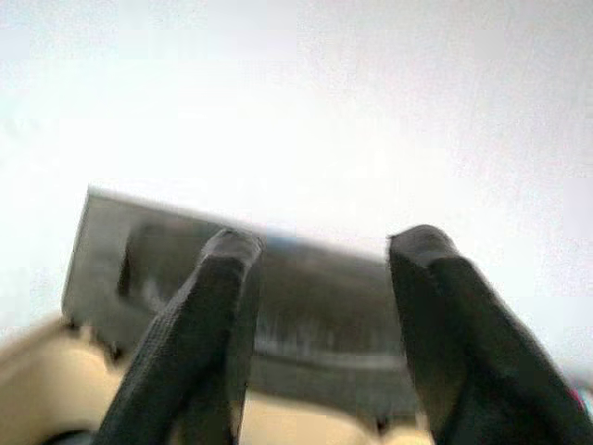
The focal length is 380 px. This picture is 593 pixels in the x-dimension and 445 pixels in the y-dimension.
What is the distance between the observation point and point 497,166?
426mm

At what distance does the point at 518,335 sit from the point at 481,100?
41.5cm

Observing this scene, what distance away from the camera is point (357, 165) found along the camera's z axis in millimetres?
428

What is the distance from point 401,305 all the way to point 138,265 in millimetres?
351

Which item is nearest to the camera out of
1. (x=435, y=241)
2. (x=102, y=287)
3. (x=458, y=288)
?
(x=458, y=288)

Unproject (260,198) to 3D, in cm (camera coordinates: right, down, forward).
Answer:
(-4.0, -2.2, 45.0)

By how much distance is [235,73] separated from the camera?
16.68 inches

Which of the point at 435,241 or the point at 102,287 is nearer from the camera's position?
the point at 435,241

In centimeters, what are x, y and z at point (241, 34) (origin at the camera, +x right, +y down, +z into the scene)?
(-5.8, -20.3, 41.6)

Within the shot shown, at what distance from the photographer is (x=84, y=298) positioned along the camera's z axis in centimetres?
39.1

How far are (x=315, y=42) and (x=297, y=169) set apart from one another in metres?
0.139

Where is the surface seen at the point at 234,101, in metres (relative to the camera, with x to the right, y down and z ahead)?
(-0.068, -0.132, 0.429)

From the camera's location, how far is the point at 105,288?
389 mm

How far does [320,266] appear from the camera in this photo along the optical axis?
0.398 m

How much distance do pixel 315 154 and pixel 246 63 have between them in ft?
0.416

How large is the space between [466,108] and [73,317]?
0.479 metres

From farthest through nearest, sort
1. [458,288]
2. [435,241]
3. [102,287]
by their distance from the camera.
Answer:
1. [102,287]
2. [435,241]
3. [458,288]

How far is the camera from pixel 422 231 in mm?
97

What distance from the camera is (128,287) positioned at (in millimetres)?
390

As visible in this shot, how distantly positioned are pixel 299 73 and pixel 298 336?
284mm

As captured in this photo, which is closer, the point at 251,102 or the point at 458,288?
the point at 458,288

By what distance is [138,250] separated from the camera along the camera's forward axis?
1.272 ft
